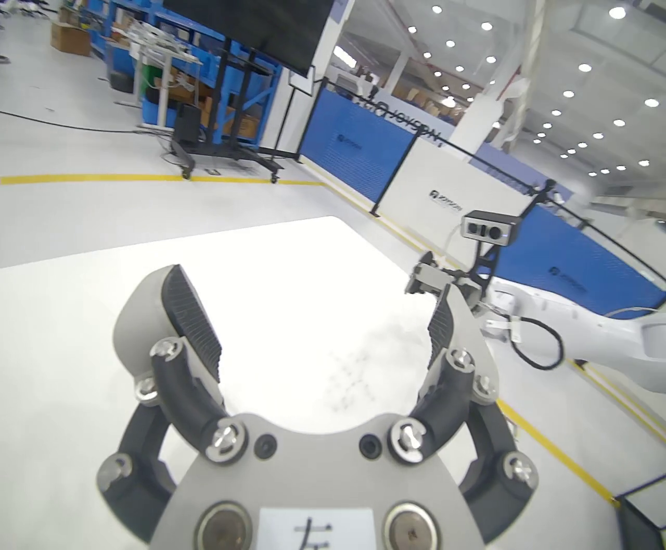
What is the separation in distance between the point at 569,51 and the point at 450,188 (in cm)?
400.4

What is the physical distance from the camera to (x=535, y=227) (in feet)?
8.19

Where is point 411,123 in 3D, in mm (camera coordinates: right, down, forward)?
(1022, -1784, 2842)

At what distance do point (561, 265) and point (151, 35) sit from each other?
4.55 meters

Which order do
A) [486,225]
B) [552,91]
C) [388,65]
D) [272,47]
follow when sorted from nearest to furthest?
[486,225]
[272,47]
[552,91]
[388,65]

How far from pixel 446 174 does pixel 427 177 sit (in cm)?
20.7

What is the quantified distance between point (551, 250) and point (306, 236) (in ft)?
9.98

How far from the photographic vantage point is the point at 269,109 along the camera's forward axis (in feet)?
9.60

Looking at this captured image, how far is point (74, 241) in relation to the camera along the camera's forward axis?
1.16 metres

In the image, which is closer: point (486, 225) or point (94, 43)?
point (486, 225)

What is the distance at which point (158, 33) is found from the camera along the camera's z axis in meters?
2.15

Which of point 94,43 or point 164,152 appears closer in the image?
point 164,152

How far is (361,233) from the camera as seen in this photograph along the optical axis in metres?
2.83

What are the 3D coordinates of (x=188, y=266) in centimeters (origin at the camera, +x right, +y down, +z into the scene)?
(-20.8, -1.5, 37.6)

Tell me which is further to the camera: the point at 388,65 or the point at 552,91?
the point at 388,65

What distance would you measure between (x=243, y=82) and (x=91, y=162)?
1398 mm

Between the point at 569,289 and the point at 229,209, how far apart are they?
136.34 inches

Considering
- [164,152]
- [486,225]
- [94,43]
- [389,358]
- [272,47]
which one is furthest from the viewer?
[94,43]

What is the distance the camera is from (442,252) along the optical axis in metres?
3.10

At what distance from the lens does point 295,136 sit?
3563mm

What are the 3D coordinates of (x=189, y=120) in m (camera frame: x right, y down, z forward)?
(-1.120, -1.301, 2.006)

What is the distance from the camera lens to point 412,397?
39.2 cm

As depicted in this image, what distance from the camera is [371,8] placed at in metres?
5.62
